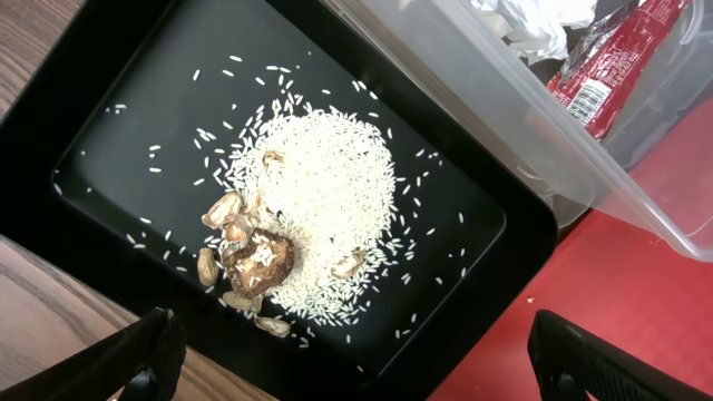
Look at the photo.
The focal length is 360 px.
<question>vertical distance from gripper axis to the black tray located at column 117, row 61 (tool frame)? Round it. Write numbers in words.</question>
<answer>Five centimetres up</answer>
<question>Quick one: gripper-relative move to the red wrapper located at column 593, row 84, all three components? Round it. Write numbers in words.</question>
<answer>Fifteen centimetres to the right, four centimetres up, sixteen centimetres forward</answer>
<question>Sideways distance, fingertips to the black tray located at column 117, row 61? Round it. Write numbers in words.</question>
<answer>Thirteen centimetres to the left</answer>
